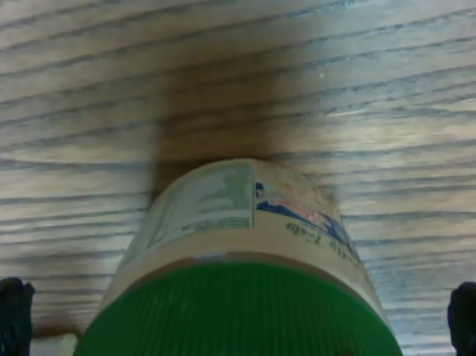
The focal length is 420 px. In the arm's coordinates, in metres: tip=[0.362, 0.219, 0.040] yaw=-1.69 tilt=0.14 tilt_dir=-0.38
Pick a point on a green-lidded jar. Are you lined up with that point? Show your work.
Green-lidded jar: pixel (242, 303)
Spot straight below the gripper: (246, 214)
Offset right in the picture ≈ -0.002 m
Offset up in the picture ≈ 0.021 m (measured parallel to the ground, though from here the point appears below the landing spot)
Picture right, in the arm's axes = (cos(yaw), sin(yaw)) = (cos(-1.69), sin(-1.69)) = (-0.119, -0.993)
Picture up, in the arm's axes = (-sin(yaw), cos(yaw)) = (0.993, -0.119)
Move = offset right · picture right + offset up · picture up = -0.002 · (-0.119, -0.993) + 0.021 · (0.993, -0.119) = (0.021, -0.001) m
Goal = tip + move = (0.362, 0.219) + (0.021, -0.001) = (0.383, 0.218) m
Length of the move = √(0.021² + (-0.001)²) = 0.021 m
Lined up (within 0.02 m)? 0.021 ≥ 0.02, so no
